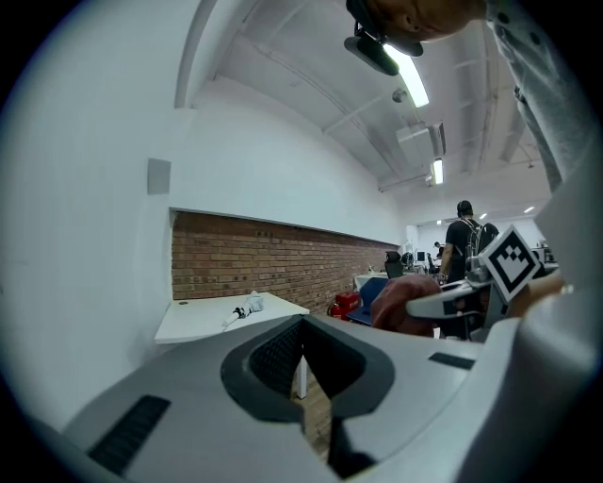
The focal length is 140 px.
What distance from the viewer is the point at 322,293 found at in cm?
184.3

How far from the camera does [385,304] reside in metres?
0.208

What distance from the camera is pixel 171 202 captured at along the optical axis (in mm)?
789

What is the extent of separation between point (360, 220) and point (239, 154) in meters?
2.127

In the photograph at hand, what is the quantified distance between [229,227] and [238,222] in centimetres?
10.5

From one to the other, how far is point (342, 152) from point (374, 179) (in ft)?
4.745

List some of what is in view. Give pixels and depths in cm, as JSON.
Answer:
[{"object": "cloth", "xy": [404, 298], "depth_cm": 18.9}, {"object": "umbrella", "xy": [248, 307], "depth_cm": 77.4}, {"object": "white table", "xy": [203, 318], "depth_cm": 64.4}]

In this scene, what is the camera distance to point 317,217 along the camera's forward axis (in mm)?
1726

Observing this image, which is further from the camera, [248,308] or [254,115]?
[254,115]

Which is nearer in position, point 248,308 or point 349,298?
point 248,308

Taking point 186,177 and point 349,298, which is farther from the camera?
point 349,298

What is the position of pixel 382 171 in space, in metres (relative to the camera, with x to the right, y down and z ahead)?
(2.074, -1.856, 3.164)

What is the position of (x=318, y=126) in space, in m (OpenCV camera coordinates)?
(0.299, -1.992, 2.035)

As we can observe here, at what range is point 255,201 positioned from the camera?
1229 mm

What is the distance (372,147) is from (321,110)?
134.1 cm

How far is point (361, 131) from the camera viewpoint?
203.7 cm

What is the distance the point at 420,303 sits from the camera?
0.523 feet

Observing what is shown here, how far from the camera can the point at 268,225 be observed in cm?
144.4
